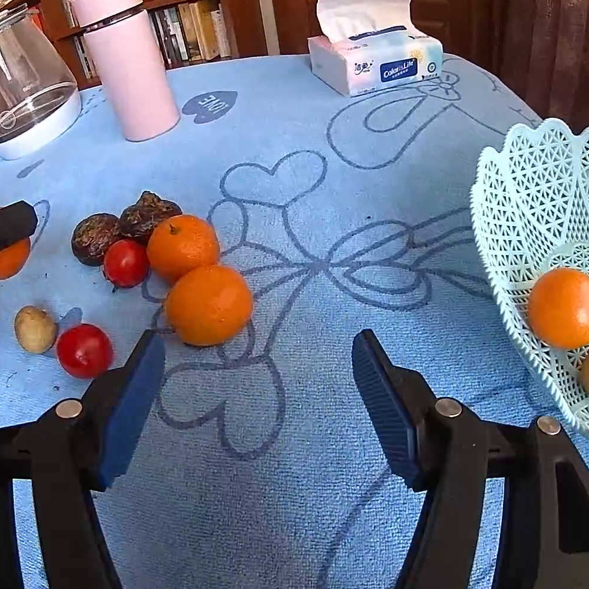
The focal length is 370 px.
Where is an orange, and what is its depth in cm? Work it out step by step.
Pixel: (207, 306)
Edges: (174, 328), (245, 281)
Size in pixels = sqrt((245 - 174)**2 + (328 - 281)**2) = 85 px
Real size ~ 3.9 cm
Distance = focal length * real size / size in pixels = 370 * 3.9 / 85 = 17.0 cm
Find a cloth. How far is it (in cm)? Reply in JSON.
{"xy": [257, 505], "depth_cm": 11.6}
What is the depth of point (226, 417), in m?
0.14
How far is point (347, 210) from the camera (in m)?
0.22
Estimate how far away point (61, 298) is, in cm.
21.1
